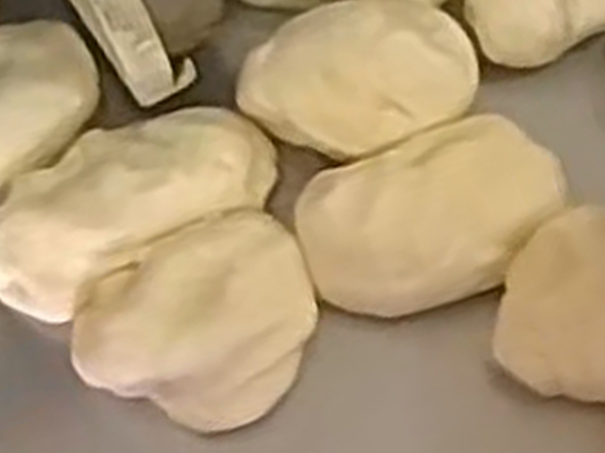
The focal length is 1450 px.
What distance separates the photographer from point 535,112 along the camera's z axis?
0.548 metres

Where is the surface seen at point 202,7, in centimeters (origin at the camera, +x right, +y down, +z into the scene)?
(-3.4, -7.6, 51.0)

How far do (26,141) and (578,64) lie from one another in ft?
0.673

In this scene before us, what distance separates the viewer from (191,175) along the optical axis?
0.503 meters

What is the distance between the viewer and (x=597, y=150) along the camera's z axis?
0.544m

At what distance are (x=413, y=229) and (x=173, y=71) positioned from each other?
0.349ft

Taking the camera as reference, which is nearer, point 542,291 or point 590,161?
point 542,291

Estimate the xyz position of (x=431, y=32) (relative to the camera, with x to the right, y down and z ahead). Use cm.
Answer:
(4.6, -6.8, 51.3)

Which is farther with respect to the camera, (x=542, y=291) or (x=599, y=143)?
(x=599, y=143)

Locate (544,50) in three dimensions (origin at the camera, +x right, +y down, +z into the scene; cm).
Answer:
(8.9, -6.5, 53.1)

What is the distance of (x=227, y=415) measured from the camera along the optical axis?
0.502 metres

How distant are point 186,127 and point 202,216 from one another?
34mm

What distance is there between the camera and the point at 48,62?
524 millimetres

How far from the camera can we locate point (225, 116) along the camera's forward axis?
1.715 ft

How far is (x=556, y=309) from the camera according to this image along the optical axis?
0.487m

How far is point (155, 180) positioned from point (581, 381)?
0.527 feet

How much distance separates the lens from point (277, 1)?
0.554m

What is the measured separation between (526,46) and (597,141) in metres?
0.046

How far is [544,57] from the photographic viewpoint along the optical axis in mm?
533

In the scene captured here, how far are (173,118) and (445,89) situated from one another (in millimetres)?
98
